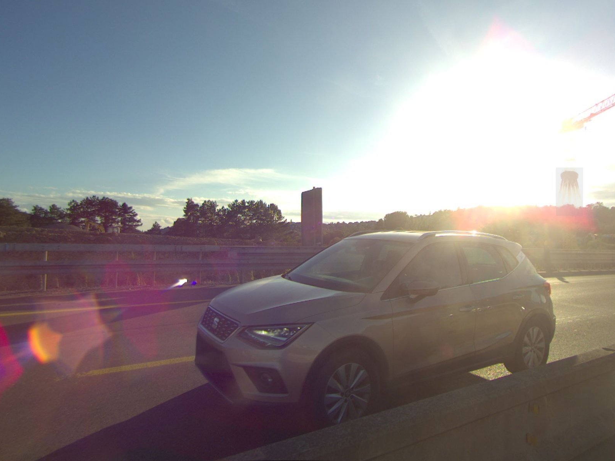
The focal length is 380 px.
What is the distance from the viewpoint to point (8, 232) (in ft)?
48.2

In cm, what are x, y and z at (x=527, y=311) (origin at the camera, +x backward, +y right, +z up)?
(-398, 224, -79)

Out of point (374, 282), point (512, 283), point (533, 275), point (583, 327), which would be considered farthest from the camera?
point (583, 327)

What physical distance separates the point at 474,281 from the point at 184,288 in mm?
7573

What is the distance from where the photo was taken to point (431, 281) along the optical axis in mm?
3533

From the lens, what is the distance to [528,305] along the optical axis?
4.14m

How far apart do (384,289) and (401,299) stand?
0.58ft

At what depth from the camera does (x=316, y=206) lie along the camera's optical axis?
1355 centimetres

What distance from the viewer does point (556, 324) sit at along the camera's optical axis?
4524 mm

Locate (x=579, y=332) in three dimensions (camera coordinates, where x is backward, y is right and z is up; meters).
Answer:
(-6.19, 4.30, -1.55)

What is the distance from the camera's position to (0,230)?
14598mm

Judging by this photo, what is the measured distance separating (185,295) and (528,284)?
662 centimetres

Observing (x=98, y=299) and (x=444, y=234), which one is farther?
(x=98, y=299)

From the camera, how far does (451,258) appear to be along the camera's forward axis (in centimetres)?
380

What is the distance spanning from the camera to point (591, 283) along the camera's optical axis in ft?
41.9

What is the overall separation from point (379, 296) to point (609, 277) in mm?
15676

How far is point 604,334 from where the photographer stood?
598 cm

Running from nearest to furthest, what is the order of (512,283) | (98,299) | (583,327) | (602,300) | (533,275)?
(512,283) → (533,275) → (583,327) → (98,299) → (602,300)

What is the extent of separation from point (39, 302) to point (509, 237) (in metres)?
8.05

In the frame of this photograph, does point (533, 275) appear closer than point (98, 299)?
Yes

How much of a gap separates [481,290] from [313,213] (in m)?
10.1

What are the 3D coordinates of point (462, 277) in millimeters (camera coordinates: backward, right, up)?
(-3561, 1429, -412)
